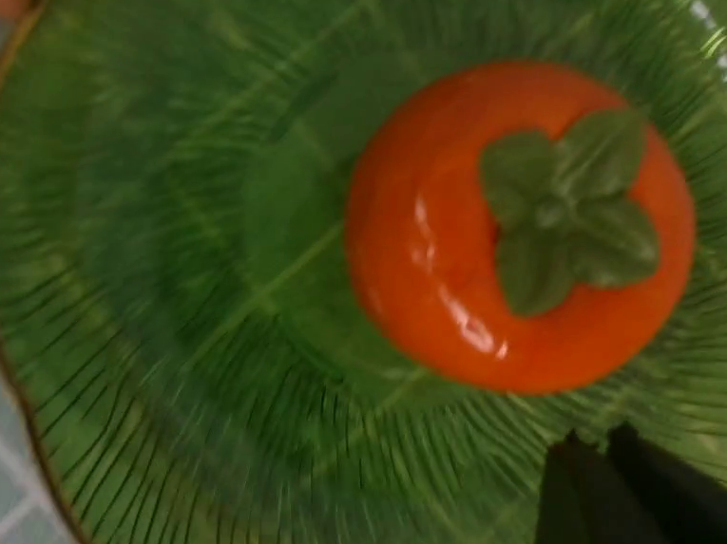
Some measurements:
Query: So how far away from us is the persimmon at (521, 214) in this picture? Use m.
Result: It's 0.207 m away.
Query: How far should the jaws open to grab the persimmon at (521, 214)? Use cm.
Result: Something like 8.7 cm.
